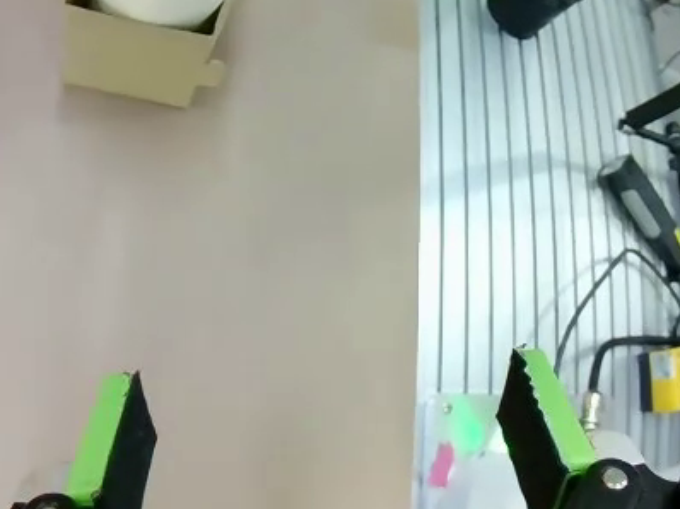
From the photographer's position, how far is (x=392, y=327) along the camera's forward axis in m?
0.416

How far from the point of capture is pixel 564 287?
26.33 inches

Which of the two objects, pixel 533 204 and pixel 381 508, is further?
pixel 533 204

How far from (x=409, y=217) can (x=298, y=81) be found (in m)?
0.125

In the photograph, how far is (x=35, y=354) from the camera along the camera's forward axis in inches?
12.68

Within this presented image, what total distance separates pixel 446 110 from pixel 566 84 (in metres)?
0.209

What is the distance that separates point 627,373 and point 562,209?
0.211 meters

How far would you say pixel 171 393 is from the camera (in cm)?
35.0

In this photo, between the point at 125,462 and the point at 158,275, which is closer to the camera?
the point at 125,462

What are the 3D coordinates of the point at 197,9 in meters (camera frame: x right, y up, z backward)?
(-0.071, 0.124, -0.291)

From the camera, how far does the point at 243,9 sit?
420 millimetres

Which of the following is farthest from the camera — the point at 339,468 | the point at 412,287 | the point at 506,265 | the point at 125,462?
the point at 506,265

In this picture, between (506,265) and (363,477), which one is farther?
(506,265)

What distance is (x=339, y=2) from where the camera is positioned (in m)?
0.454

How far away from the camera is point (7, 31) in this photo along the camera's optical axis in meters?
0.347

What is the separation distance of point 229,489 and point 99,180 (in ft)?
0.669

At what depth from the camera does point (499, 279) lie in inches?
25.02

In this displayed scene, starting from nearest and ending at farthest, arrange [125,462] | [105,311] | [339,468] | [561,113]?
1. [125,462]
2. [105,311]
3. [339,468]
4. [561,113]

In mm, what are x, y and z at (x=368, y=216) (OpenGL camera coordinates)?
(19, 26, -425)

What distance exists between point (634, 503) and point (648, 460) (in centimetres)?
69.9

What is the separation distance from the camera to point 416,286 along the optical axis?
42.9cm

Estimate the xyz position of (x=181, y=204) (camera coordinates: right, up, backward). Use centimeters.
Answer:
(-9.8, 3.1, -37.4)

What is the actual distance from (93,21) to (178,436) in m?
0.239
